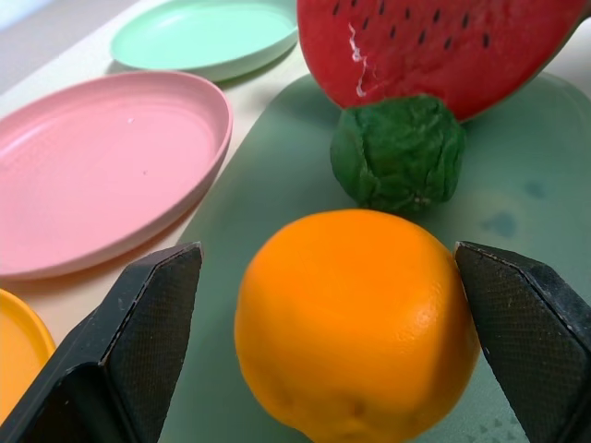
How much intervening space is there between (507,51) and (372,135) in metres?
0.086

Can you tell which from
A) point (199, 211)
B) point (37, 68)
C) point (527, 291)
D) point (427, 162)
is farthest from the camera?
point (37, 68)

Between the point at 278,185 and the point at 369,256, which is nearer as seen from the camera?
the point at 369,256

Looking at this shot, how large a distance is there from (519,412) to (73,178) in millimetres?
274

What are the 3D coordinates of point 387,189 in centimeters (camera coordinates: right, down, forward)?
(4.0, -1.4, 15.9)

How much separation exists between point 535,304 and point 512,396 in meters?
0.021

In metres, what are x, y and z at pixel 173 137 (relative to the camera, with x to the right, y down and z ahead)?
(-0.089, -0.061, 0.263)

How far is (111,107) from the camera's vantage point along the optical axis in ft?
0.986

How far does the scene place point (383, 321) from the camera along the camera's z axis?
3.31 inches

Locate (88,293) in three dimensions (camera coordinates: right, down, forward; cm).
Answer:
(-10.6, 3.6, 18.4)

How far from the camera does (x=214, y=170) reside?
0.218 m

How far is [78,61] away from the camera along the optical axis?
40.4 centimetres

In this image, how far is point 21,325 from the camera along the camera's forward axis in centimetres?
16.6

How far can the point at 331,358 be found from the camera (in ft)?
0.270

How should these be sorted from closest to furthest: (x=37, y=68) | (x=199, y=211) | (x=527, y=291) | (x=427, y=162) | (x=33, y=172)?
1. (x=527, y=291)
2. (x=427, y=162)
3. (x=199, y=211)
4. (x=33, y=172)
5. (x=37, y=68)

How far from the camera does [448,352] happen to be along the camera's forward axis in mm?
87

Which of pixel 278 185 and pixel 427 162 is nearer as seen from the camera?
pixel 427 162

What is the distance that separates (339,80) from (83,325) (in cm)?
20.7

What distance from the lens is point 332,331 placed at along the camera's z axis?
8.5cm

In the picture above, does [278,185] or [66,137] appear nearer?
[278,185]

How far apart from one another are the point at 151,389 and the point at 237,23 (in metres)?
0.405

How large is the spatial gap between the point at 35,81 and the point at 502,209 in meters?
0.454

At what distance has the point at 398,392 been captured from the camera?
0.264 feet
